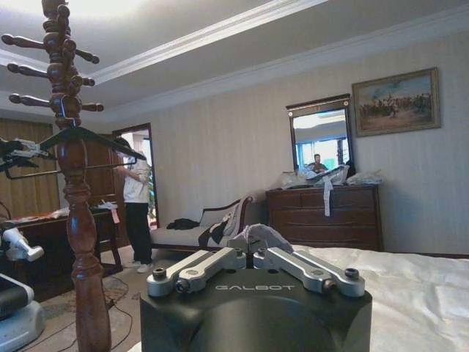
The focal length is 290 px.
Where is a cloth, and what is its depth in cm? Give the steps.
Location: (137, 227)
Edge pixels: (135, 203), (140, 262)
Size in pixels = sqrt((140 - 135)^2 + (262 - 203)^2) = 59 px
Real size: about 78.6 cm
Depth = focal length * real size / size in pixels = 290 * 78.6 / 59 = 386.3 cm
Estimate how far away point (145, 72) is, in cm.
366.5
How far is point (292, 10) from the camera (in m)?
2.578
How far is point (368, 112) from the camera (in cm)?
320.2
